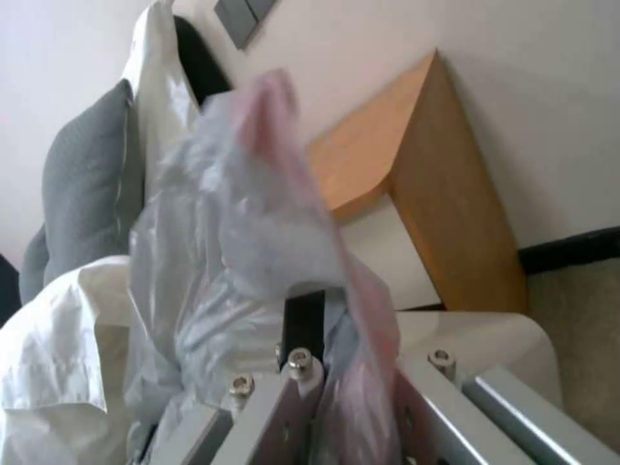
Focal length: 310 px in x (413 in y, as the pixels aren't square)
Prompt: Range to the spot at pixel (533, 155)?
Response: It's about 594 mm away.

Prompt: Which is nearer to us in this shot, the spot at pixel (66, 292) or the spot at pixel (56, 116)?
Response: The spot at pixel (66, 292).

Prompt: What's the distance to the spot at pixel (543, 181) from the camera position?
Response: 608 mm or so.

